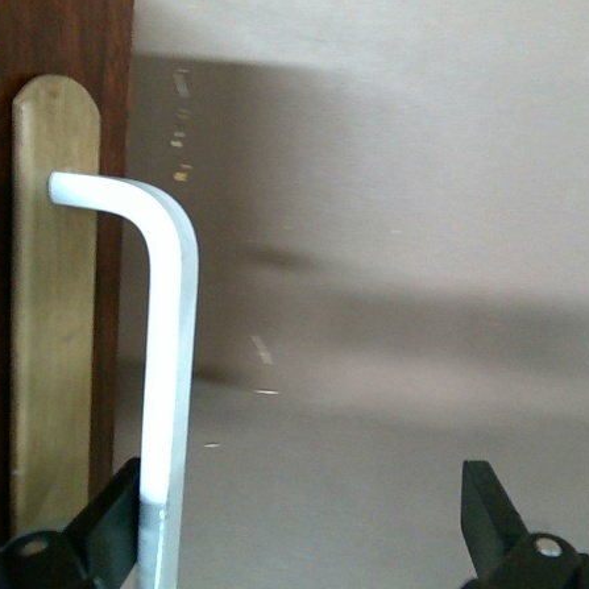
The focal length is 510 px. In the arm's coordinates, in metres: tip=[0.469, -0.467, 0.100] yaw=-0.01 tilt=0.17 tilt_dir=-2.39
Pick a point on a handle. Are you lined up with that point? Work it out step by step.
Handle: pixel (169, 352)
Where the gripper would land: (351, 354)
Error right in the picture ~ -0.026 m
Error up in the picture ~ 0.053 m
Picture right, in the arm's axes = (cos(yaw), sin(yaw)) = (cos(-0.01), sin(-0.01)) = (1.000, -0.010)
Picture up, in the arm's axes = (-sin(yaw), cos(yaw)) = (0.010, 1.000)
Move = error right * picture right + error up * picture up = -0.026 * (1.000, -0.010) + 0.053 * (0.010, 1.000) = (-0.025, 0.053) m
Target = tip + move = (0.469, -0.467) + (-0.025, 0.053) = (0.444, -0.414) m
Length of the move = sqrt((-0.025)**2 + 0.053**2) = 0.059 m
Lined up (within 0.02 m)? 0.059 >= 0.02, so no
